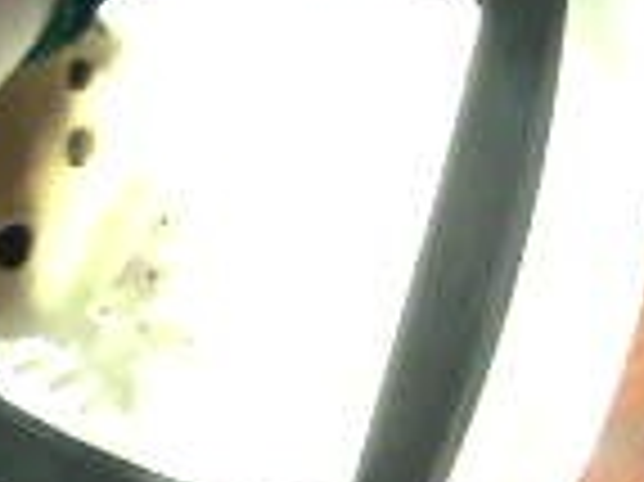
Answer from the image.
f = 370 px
deeper object, the surface at (605, 231) vs the surface at (312, 47): the surface at (312, 47)
dist the surface at (213, 425) to the surface at (173, 65): 151 millimetres
depth at the surface at (213, 425): 142 millimetres
farther from viewpoint the surface at (551, 236) vs the surface at (258, 155): the surface at (258, 155)
